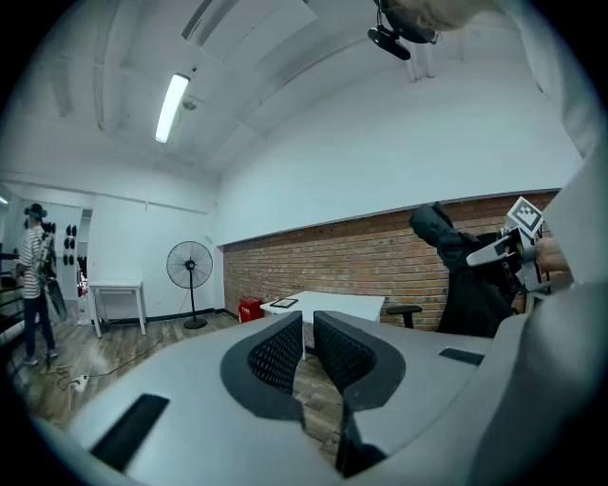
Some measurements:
Give the pixel coordinates of the standing fan.
(188, 270)
Pick the nearer of the spot at (273, 150) and the spot at (203, 214).
The spot at (273, 150).
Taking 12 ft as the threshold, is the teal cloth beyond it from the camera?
There isn't a teal cloth in this view.
Is the spot at (341, 188) further away from the camera than the spot at (285, 275)?
No.
